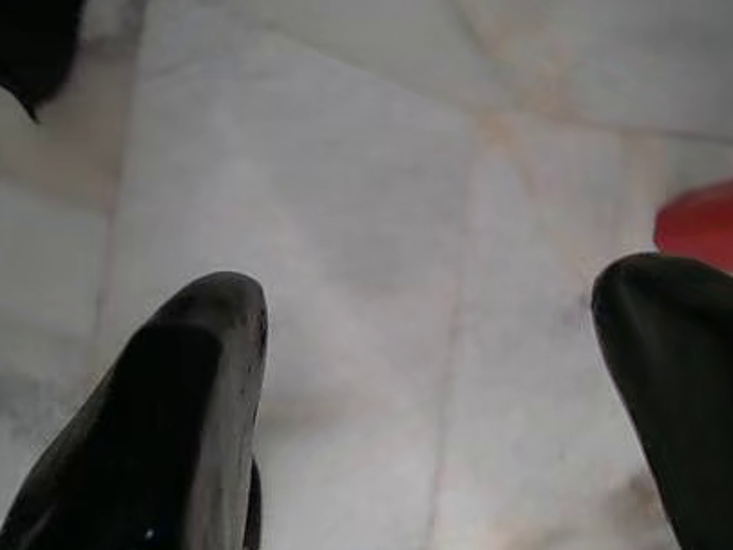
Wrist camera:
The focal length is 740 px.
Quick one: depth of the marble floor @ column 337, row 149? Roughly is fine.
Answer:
I'd say 63 cm.
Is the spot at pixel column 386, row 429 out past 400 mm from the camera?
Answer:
yes
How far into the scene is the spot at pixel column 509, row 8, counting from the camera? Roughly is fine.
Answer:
Maybe 64 cm.
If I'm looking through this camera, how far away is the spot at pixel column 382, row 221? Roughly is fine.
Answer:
63 cm.
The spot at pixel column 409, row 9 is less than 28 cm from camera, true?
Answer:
no
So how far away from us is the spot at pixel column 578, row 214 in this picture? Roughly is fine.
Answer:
Roughly 65 cm.
